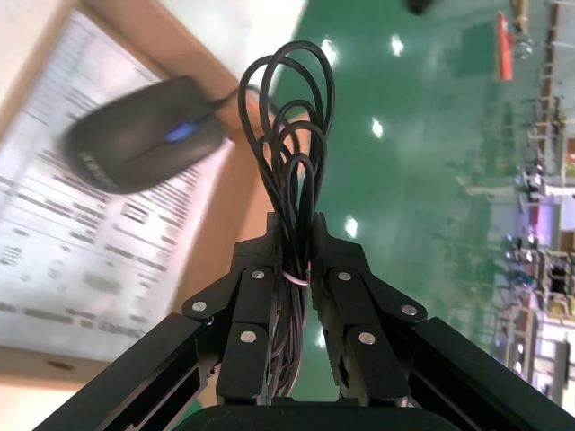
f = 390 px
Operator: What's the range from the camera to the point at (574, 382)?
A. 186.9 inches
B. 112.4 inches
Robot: A. 186.9 inches
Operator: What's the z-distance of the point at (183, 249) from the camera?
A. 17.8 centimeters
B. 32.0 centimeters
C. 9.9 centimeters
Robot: B. 32.0 centimeters
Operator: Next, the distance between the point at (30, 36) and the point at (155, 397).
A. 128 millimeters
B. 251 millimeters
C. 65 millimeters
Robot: B. 251 millimeters
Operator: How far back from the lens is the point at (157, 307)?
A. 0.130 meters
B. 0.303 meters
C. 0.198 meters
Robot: B. 0.303 meters
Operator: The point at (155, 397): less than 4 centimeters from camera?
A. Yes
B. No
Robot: B. No
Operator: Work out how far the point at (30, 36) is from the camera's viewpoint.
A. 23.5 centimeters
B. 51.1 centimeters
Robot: A. 23.5 centimeters
